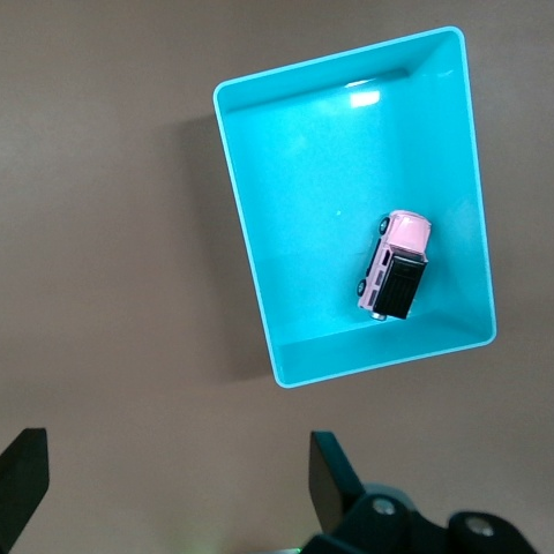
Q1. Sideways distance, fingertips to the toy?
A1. My estimate is 21.7 cm right.

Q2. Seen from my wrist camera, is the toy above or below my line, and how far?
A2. Just 0.8 cm up.

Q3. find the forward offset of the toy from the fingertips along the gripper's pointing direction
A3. The toy is 35.2 cm ahead.

